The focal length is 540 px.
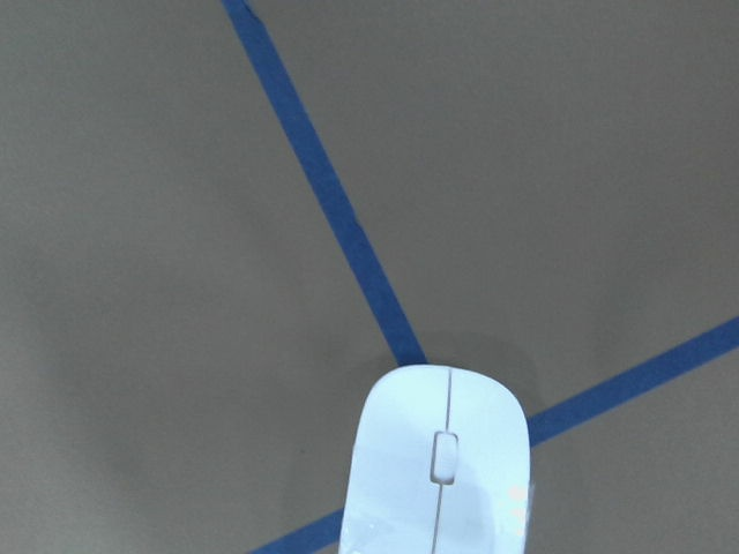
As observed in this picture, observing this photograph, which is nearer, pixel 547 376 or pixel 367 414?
pixel 367 414

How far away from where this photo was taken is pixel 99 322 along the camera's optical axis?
195 mm

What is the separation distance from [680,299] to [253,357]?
0.154 metres

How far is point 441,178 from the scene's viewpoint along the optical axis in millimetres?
192

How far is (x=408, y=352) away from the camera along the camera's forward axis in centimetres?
19.3

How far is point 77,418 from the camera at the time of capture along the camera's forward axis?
0.196 metres

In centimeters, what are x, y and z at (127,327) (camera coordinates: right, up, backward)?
(-8.8, -1.7, -19.5)

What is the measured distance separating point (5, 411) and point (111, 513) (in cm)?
5.4

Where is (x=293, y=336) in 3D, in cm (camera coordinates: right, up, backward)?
(-2.7, -2.1, -19.4)

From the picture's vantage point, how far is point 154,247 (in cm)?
19.4

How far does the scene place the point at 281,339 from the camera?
7.63 inches

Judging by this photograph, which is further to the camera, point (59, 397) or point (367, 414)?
point (59, 397)

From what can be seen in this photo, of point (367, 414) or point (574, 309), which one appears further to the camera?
point (574, 309)

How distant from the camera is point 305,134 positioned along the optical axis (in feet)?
0.634

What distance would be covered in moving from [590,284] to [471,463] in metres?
0.078

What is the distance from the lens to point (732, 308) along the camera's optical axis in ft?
0.625

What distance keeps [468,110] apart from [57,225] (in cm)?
15.4

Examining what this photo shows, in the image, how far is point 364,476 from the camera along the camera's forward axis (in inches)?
6.33

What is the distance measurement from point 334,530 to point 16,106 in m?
0.192

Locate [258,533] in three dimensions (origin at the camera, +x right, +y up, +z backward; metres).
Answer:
(-0.040, -0.092, -0.194)

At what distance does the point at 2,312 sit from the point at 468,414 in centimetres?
17.0
